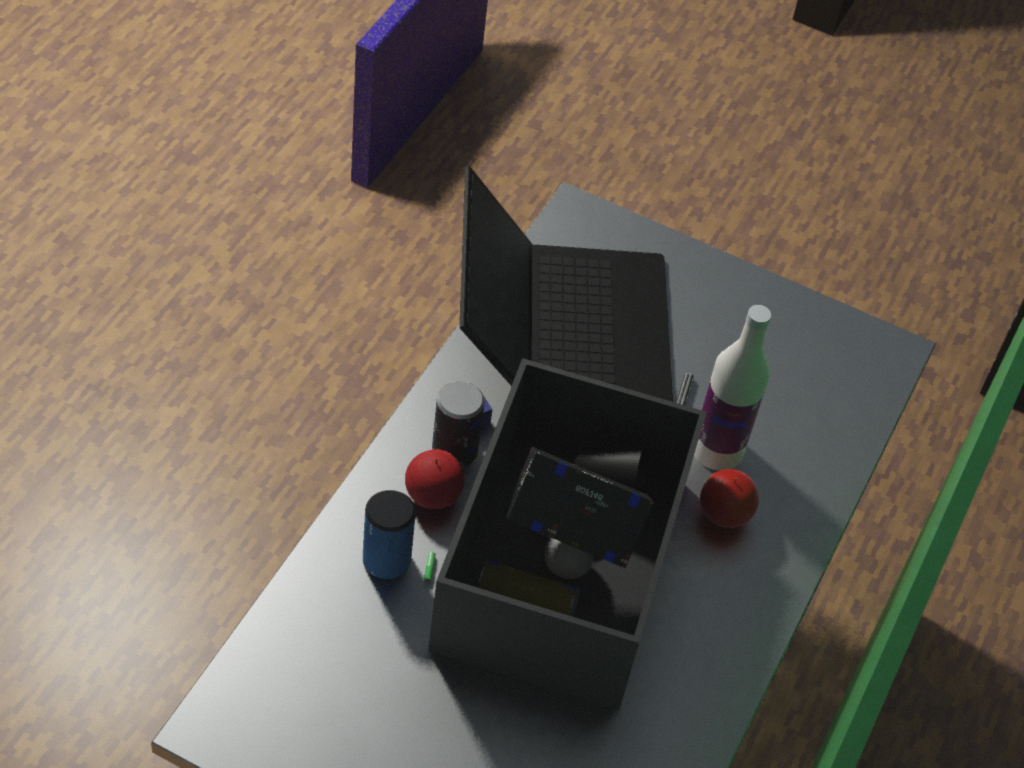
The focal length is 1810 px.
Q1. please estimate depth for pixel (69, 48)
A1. 399 cm

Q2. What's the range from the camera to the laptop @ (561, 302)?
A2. 275 cm

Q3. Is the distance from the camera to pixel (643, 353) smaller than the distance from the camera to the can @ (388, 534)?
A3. no

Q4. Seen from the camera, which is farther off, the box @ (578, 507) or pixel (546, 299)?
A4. pixel (546, 299)

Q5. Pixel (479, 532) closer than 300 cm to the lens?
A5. yes

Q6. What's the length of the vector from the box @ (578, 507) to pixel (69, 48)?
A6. 215 cm

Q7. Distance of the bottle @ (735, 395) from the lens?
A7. 246 cm

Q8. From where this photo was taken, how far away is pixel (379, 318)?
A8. 359 cm

